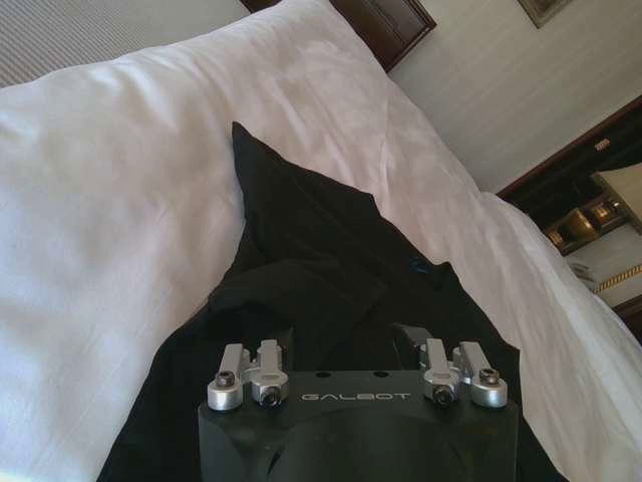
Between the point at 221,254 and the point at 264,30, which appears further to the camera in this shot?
the point at 264,30

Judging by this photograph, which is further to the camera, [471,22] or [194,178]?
[471,22]

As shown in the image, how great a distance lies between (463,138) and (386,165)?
10.085ft

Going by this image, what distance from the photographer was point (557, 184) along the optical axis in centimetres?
336.2

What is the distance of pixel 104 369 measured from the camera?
17.1 cm

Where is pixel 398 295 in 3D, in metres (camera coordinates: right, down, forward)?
(0.076, 0.050, 0.404)

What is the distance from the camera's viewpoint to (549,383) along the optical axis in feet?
2.17

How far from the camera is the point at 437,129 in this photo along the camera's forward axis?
11.027 ft

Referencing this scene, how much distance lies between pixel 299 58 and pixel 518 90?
9.987 feet

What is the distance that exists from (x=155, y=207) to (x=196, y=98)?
15.6 centimetres

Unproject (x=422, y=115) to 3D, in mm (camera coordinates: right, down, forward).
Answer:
(338, -444, 1345)

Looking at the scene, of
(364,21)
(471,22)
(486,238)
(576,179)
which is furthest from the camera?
(576,179)

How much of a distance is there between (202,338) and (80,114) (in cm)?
15.8

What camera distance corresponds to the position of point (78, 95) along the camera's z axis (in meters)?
0.26

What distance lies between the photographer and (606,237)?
2.44 meters

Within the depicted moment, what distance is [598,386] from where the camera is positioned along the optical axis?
2.931 feet

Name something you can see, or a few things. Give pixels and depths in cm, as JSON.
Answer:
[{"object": "T-shirt", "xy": [331, 270], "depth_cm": 32.5}]

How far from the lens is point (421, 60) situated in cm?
310.7
